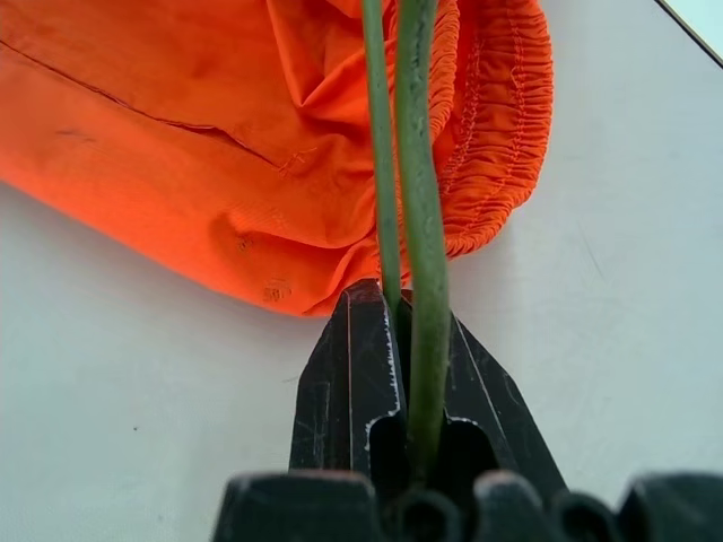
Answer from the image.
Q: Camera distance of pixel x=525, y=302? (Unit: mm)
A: 153 millimetres
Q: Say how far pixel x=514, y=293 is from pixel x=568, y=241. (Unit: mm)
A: 34 millimetres
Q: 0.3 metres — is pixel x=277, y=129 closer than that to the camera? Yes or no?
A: yes
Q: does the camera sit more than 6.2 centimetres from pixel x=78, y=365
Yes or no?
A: yes
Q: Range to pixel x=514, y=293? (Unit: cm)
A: 15.3 centimetres
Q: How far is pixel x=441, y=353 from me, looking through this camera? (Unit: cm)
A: 6.4 centimetres
